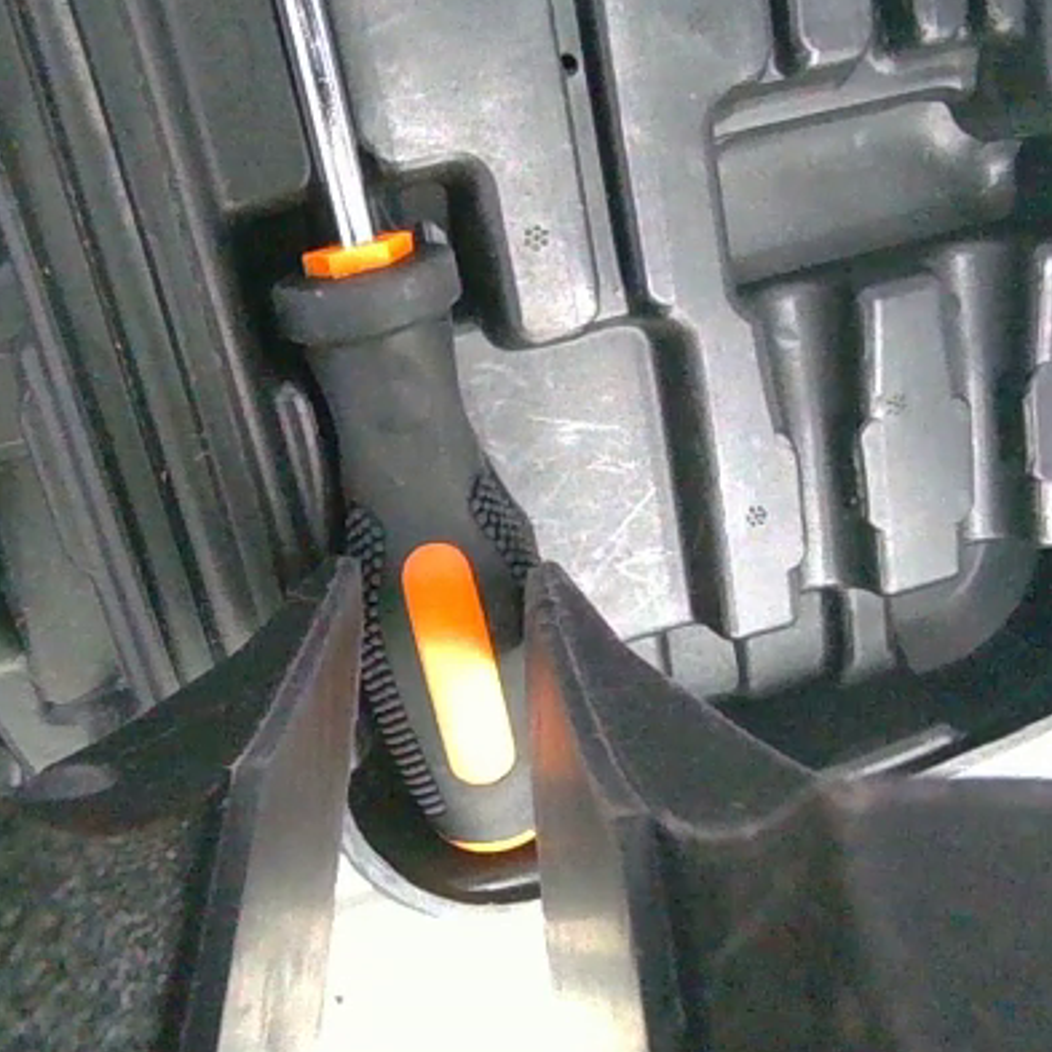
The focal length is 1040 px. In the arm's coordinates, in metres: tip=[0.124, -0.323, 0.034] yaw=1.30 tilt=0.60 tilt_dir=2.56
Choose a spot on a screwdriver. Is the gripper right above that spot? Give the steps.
Screwdriver: at (437, 536)
Where the gripper would land: (438, 588)
Gap right in the picture ~ -0.002 m
Gap up in the picture ~ 0.011 m
Picture right, in the arm's axes = (cos(yaw), sin(yaw)) = (cos(1.30), sin(1.30)) = (0.267, 0.964)
Picture up, in the arm's axes = (-sin(yaw), cos(yaw)) = (-0.964, 0.267)
Move = gap right * picture right + gap up * picture up = -0.002 * (0.267, 0.964) + 0.011 * (-0.964, 0.267) = (-0.011, 0.001) m
New position = tip + move = (0.124, -0.323) + (-0.011, 0.001) = (0.113, -0.322) m
Distance to move = sqrt((-0.011)**2 + 0.001**2) = 0.011 m
Lined up (within 0.02 m)? 0.011 < 0.02, so yes
